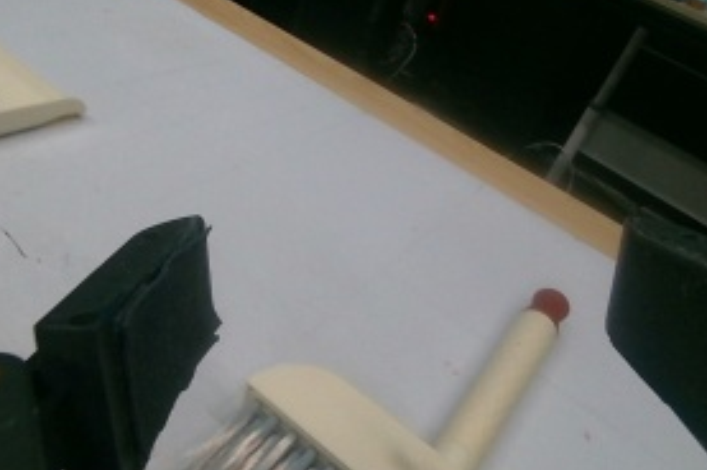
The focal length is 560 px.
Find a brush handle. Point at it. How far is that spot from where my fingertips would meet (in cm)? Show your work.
Where the fingertips would meet: pixel (410, 264), depth ≈ 11.2 cm
Brush handle: pixel (463, 443), depth ≈ 22.7 cm
Ahead = object depth - fingertip depth = 22.7 - 11.2 = 11.5 cm
Right of the fingertips ≈ 3.1 cm
Down from the fingertips ≈ 8.0 cm
Straight-line distance = sqrt(ahead^2 + right^2 + down^2) = sqrt(11.5^2 + 3.1^2 + 8.0^2) = 14.3 cm
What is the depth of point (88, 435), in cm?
6.6
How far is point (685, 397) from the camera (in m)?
0.080
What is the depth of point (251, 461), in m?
0.198
